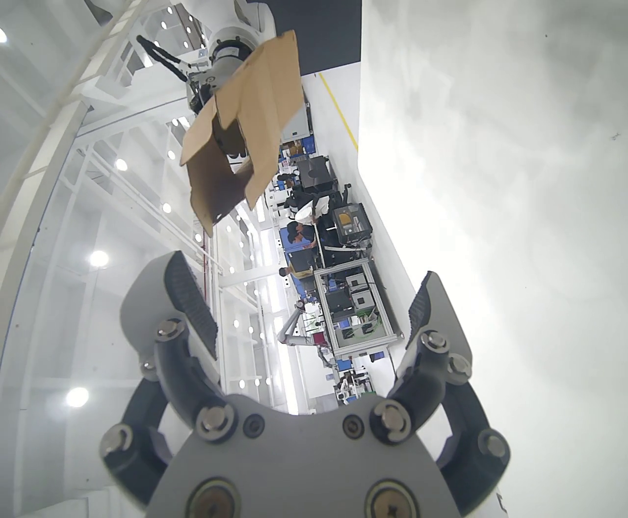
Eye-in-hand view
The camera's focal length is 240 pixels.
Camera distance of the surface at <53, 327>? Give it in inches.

Its depth is about 133.7 inches.

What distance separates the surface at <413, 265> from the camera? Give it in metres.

The depth is 0.535 metres.

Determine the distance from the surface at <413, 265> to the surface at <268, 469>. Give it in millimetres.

I'd say 549 millimetres.

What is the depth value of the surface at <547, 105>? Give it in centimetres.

About 17.1 centimetres from the camera.

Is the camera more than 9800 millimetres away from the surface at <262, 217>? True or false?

False.

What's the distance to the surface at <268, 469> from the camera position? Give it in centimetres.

Depth: 5.0 centimetres.

